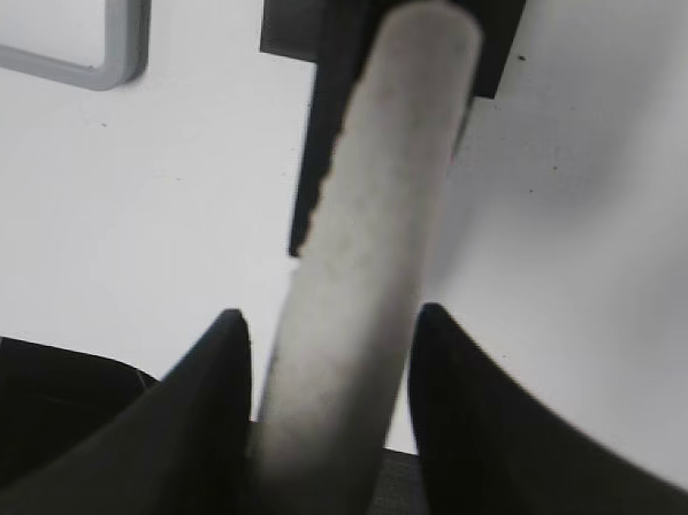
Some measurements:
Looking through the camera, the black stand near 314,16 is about 0.17 m away.
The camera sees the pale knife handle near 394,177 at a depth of 0.09 m.
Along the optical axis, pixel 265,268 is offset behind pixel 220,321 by 0.12 m.
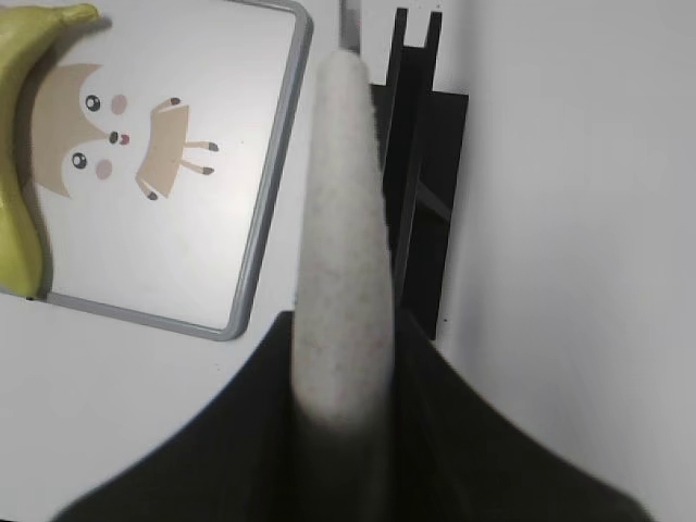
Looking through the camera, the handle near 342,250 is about 0.09 m away.
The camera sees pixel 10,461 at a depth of 0.35 m.
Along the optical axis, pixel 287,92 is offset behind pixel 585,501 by 0.28 m.
